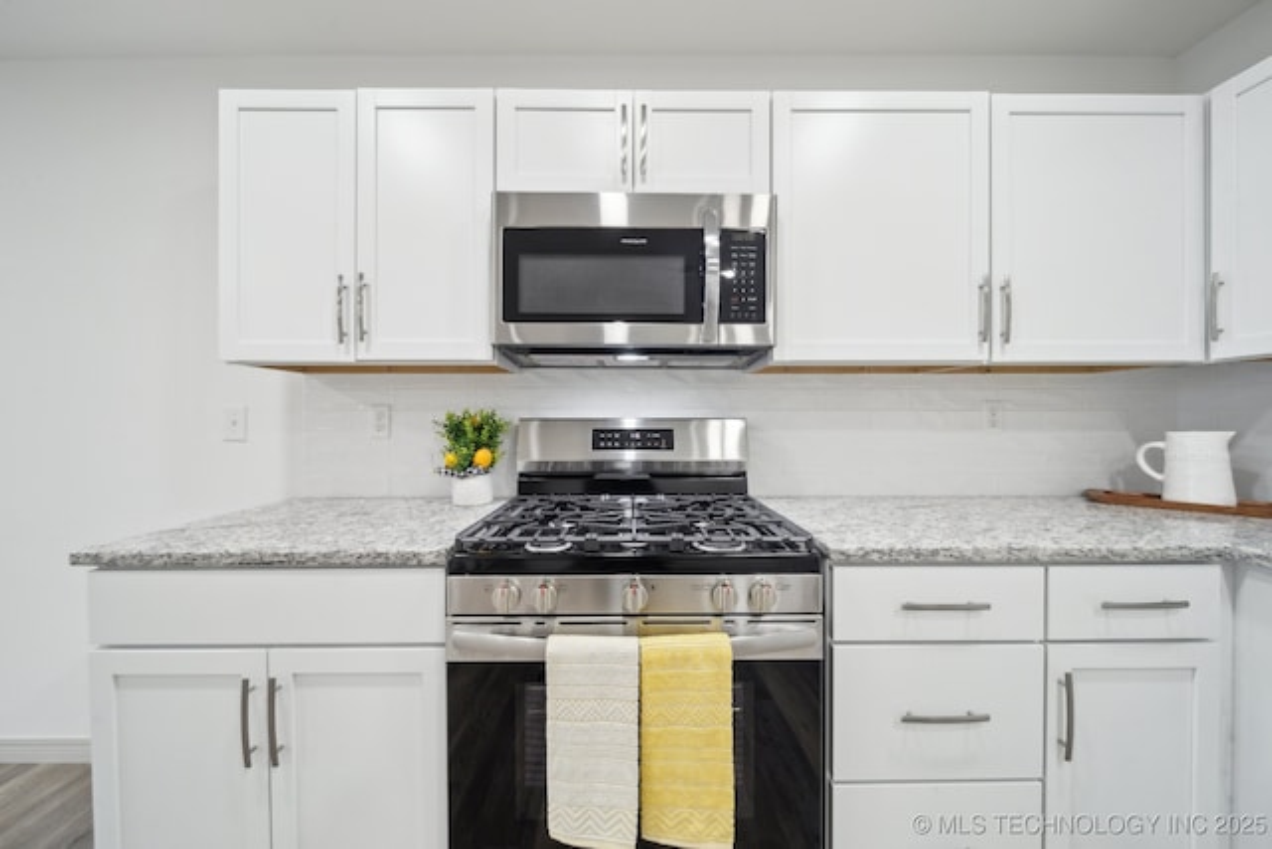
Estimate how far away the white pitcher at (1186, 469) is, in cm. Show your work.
Endpoints: (1134, 460), (1231, 460)
Real size: about 28.2 cm
Size in the image = 1231 - 1134 = 97 px
Focal length: about 600 px
Depth = focal length * real size / size in the image = 600 * 28.2 / 97 = 174.4 cm
